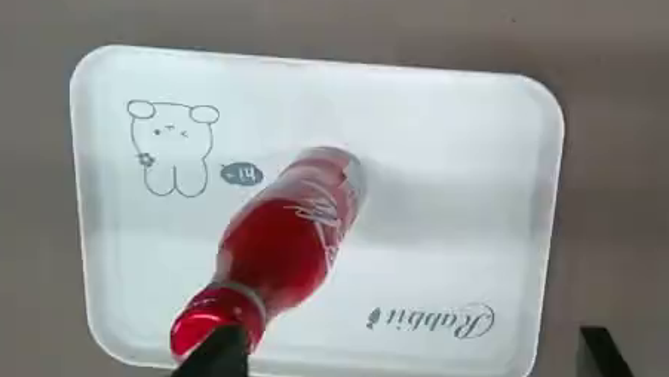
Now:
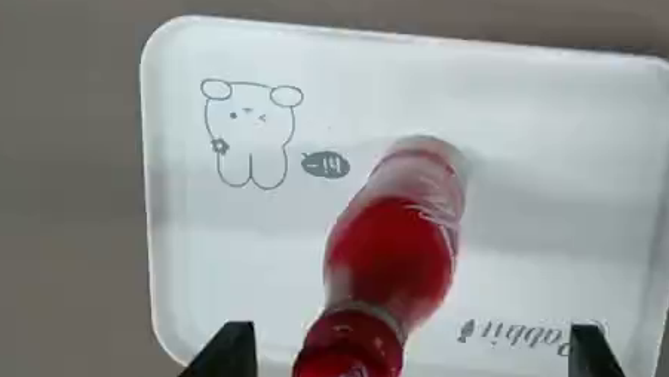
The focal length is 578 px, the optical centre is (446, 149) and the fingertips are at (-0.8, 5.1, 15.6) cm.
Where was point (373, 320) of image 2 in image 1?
[237, 295]
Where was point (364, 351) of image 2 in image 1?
[223, 317]
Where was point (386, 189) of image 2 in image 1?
[273, 192]
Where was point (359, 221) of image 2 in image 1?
[246, 219]
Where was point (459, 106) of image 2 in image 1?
[355, 120]
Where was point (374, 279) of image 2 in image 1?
[249, 264]
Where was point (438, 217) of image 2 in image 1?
[314, 215]
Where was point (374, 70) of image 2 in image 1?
[281, 90]
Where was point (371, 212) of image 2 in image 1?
[257, 212]
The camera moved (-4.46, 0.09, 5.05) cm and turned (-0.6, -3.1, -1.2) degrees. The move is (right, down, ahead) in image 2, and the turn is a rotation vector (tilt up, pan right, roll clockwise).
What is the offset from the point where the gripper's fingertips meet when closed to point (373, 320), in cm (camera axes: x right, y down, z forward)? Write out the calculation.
In image 1: (237, 295)
Lens distortion: small
With the camera's turn undone = (237, 295) rotated by (0.6, 3.1, 1.2) degrees = (269, 282)
Parallax in x = 269 - 373 = -104 px
Pixels from centre = 269 - 446 = -177 px
Depth = (focal length × move right - pixels from centre × move ahead) / parallax = (578 × (-4.46) - (-177) × 5.05) / (-104) = (-2577.88 - (-893.85)) / (-104) = -1684.03 / (-104) = 16.2 cm
Right of the camera = (x - centre x) × depth / focal length = (373 - 446) × 16.2 / 578 = -2.0 cm
Down from the camera = (y - centre y) × depth / focal length = (320 - 149) × 16.2 / 578 = 4.8 cm
From the fingertips = (right, down, depth) - fingertips = (-2.0, 4.8, 16.2) - (-0.8, 5.1, 15.6) = (-1.2, -0.3, 0.6) cm
Between the fingers? maybe
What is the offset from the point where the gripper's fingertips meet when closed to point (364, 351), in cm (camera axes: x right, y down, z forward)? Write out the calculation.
In image 1: (223, 317)
Lens distortion: small
With the camera's turn undone = (223, 317) rotated by (0.6, 3.1, 1.2) degrees = (256, 303)
Parallax in x = 256 - 364 = -108 px
Pixels from centre = 256 - 446 = -190 px
Depth = (focal length × move right - pixels from centre × move ahead) / parallax = (578 × (-4.46) - (-190) × 5.05) / (-108) = (-2577.88 - (-959.5)) / (-108) = -1618.38 / (-108) = 15.0 cm
Right of the camera = (x - centre x) × depth / focal length = (364 - 446) × 15.0 / 578 = -2.1 cm
Down from the camera = (y - centre y) × depth / focal length = (351 - 149) × 15.0 / 578 = 5.2 cm
From the fingertips = (right, down, depth) - fingertips = (-2.1, 5.2, 15.0) - (-0.8, 5.1, 15.6) = (-1.3, 0.1, -0.6) cm
Between the fingers? yes
